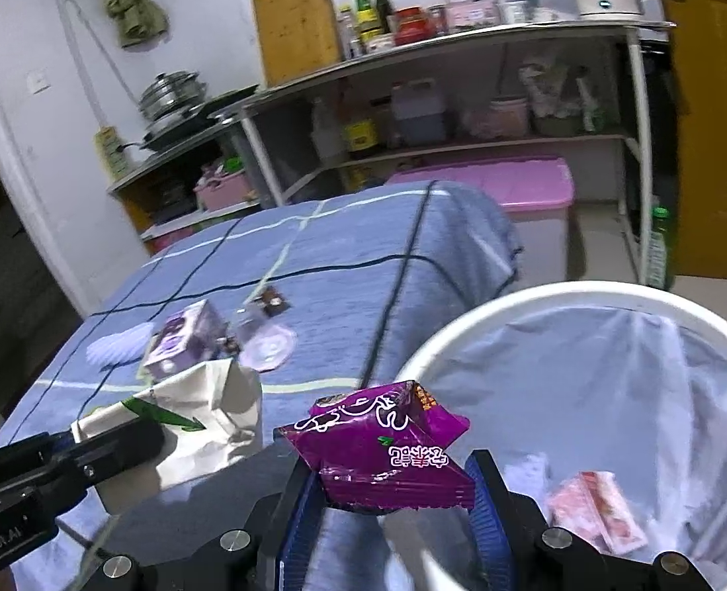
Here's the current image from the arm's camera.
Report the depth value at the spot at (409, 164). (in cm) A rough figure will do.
130 cm.
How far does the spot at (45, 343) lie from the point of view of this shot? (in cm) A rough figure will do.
223 cm.
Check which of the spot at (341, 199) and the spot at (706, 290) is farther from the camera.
The spot at (706, 290).
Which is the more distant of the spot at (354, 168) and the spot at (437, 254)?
The spot at (354, 168).
